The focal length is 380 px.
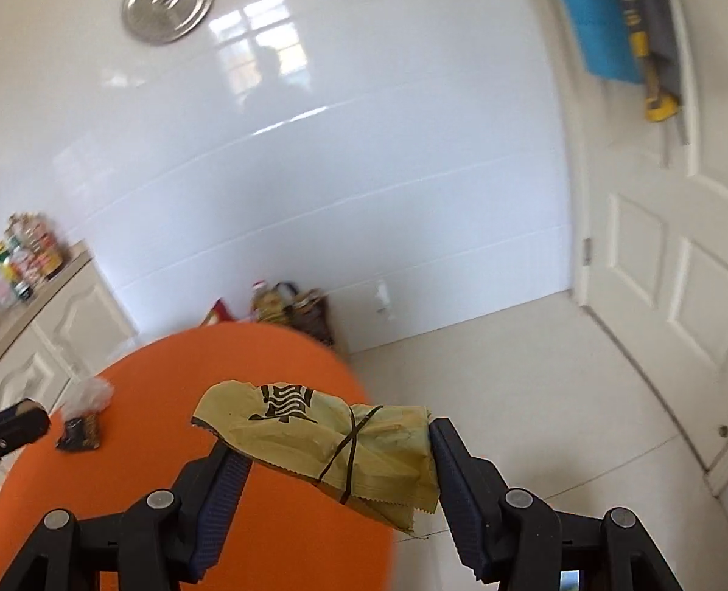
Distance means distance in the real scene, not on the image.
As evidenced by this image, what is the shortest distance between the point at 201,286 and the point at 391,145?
0.805 metres

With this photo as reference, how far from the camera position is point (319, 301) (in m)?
1.283

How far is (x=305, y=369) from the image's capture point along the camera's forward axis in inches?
14.55

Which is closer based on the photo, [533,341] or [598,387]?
[598,387]

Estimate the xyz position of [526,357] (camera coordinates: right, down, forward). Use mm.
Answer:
(569, 206, 1219)

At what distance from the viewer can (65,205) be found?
3.338ft

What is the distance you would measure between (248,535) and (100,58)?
1.335m

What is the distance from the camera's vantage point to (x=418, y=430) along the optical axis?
101 mm

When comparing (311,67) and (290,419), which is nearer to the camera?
(290,419)

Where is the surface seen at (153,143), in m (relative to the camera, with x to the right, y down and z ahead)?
(-0.646, -0.497, 0.988)

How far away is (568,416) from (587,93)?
38.21 inches

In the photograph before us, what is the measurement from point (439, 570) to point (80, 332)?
50.57 inches

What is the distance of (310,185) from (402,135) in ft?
1.061

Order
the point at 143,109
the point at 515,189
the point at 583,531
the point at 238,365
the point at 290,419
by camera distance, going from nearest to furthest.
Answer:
the point at 583,531, the point at 290,419, the point at 238,365, the point at 143,109, the point at 515,189

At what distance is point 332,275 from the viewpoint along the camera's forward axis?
130.1 cm

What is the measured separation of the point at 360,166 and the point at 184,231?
61.3cm

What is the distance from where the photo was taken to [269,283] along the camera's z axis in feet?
4.228

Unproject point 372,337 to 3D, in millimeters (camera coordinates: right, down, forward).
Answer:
(34, 160, 1454)

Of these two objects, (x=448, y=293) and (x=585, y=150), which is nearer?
(x=585, y=150)

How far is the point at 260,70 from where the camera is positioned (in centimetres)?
93.4

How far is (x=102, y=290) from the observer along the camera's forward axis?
1160 mm

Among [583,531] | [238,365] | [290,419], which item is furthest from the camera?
[238,365]

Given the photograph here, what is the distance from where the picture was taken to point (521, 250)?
1.332 metres
